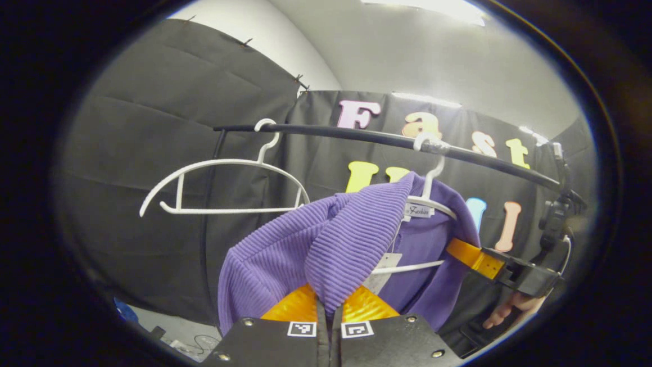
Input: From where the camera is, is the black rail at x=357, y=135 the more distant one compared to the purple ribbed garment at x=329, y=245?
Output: yes
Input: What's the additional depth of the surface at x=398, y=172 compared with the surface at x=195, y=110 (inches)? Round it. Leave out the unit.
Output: 12
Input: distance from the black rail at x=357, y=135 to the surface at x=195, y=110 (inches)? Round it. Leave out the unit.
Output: 33
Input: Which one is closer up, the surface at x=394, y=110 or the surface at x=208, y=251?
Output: surface at x=208, y=251
